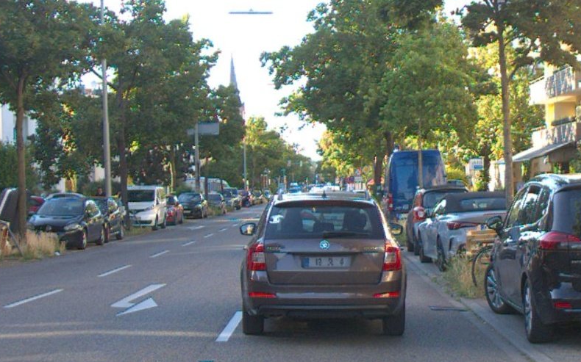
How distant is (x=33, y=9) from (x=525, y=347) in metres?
22.7

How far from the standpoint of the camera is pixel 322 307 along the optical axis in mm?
11306

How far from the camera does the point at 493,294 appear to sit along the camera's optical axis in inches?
580

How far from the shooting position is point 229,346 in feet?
37.6

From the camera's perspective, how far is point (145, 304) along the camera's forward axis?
52.0 feet

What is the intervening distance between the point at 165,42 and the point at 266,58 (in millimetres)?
4327

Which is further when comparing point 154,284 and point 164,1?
point 164,1

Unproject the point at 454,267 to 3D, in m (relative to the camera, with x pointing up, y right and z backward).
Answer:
(-1.34, 2.65, -19.07)

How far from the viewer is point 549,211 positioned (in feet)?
37.9

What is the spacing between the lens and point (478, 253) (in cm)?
1697

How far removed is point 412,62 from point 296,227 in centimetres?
2192

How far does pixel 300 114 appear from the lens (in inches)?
2457

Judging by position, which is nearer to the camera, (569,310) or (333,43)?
(569,310)

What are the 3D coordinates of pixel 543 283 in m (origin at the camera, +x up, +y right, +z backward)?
(-0.93, 2.42, -11.25)

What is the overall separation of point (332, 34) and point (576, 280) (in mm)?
38614

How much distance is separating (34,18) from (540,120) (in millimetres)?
47502

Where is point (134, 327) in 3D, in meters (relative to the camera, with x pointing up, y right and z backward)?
(-1.53, -1.70, -13.06)

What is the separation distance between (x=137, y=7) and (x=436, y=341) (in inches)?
1428

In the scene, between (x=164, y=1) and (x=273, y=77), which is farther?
(x=273, y=77)

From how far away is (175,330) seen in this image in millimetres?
12827

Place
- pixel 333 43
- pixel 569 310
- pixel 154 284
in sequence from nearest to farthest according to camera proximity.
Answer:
pixel 569 310 < pixel 154 284 < pixel 333 43

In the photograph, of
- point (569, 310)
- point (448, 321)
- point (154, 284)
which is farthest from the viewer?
point (154, 284)

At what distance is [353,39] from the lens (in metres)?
51.5
